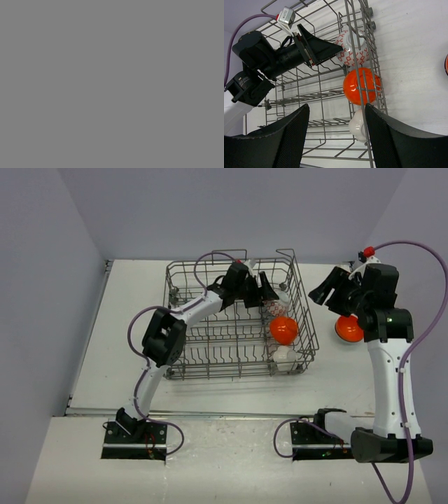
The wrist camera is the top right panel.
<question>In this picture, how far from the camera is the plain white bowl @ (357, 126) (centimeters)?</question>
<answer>36.4 centimeters</answer>
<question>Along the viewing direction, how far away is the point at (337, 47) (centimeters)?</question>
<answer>34.2 centimeters</answer>
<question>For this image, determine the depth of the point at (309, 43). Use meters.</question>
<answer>0.330 meters</answer>
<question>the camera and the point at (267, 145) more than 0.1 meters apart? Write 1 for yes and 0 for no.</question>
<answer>0</answer>
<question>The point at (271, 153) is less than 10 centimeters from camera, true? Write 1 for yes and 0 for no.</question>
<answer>1</answer>
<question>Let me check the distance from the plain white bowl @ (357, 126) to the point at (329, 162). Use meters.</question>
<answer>0.241 meters</answer>
